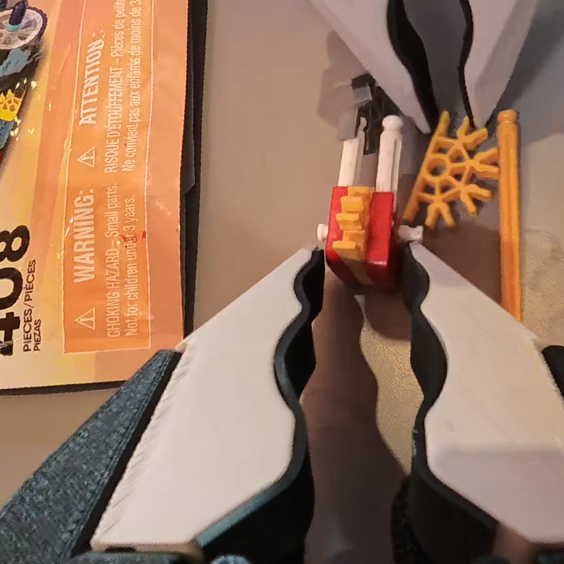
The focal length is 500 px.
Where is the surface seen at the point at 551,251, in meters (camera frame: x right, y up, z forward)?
(0.083, 0.009, 0.139)

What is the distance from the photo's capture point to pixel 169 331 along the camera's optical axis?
6.95 inches

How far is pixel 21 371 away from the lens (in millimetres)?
192

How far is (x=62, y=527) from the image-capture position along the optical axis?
0.069m

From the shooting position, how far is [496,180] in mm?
151

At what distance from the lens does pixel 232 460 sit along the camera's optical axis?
0.074 metres

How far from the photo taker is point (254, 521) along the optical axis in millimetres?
67

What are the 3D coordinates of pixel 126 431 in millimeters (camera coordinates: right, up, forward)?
(-23, -24, 82)

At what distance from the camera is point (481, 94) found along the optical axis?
0.438ft

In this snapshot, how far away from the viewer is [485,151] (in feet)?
0.494

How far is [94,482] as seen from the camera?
7.4cm
